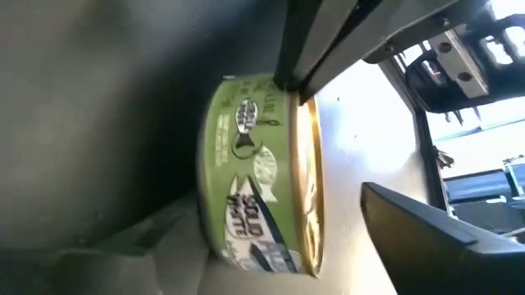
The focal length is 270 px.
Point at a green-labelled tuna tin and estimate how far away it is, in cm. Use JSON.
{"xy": [259, 144], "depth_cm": 8.4}
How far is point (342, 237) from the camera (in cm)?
21.3
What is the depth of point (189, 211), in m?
0.077
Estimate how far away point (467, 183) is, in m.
3.344
